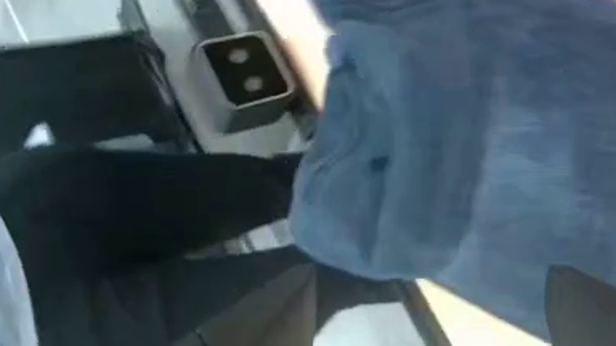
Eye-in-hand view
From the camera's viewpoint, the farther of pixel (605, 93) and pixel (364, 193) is pixel (364, 193).
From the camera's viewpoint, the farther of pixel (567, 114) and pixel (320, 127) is pixel (320, 127).
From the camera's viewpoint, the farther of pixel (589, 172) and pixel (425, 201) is pixel (425, 201).
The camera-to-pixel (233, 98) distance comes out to 29.0 cm.
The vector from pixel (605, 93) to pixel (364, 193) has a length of 9.4 cm.
